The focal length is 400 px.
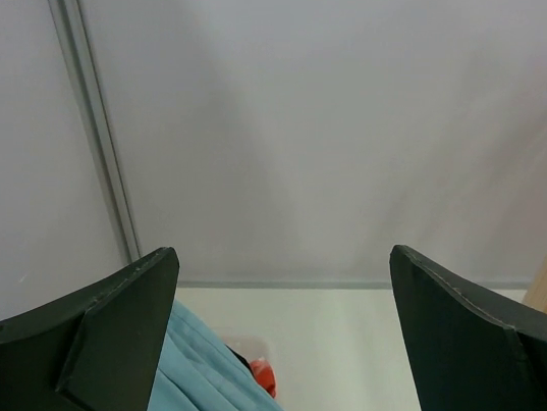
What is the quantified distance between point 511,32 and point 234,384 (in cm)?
56.7

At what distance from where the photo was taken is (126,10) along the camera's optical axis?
1.681 feet

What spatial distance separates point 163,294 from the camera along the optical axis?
5.27 inches

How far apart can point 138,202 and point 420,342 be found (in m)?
0.636

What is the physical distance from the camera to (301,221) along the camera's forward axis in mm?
713

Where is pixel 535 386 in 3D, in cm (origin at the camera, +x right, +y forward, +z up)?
(4.2, 6.2, -2.9)

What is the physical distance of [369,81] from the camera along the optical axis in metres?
0.567

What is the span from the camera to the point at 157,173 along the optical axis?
2.146ft

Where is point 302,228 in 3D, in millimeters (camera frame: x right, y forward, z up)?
(52, 722, -42)

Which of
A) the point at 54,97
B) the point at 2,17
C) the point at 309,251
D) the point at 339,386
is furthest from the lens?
the point at 309,251

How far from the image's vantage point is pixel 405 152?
634mm

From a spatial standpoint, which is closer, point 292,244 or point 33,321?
point 33,321

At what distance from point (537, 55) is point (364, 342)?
0.509 m

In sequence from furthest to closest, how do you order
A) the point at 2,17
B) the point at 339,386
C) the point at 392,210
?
the point at 392,210, the point at 339,386, the point at 2,17

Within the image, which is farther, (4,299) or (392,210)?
(392,210)

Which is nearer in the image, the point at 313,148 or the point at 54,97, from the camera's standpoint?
the point at 54,97

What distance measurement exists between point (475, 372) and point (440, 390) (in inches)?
0.86

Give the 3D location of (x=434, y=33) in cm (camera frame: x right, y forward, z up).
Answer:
(21.7, 52.9, 23.2)

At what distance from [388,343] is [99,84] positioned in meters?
0.612

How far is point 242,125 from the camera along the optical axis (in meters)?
0.607

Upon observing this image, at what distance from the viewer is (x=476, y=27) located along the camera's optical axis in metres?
0.525

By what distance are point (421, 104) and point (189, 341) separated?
1.502 ft

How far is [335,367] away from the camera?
63.7cm
